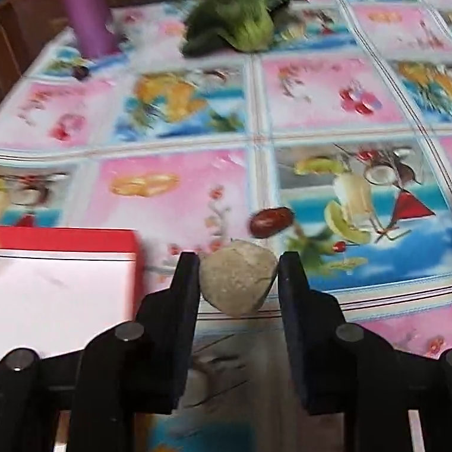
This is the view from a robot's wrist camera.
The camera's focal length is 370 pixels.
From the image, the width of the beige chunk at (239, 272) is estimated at 24 mm.
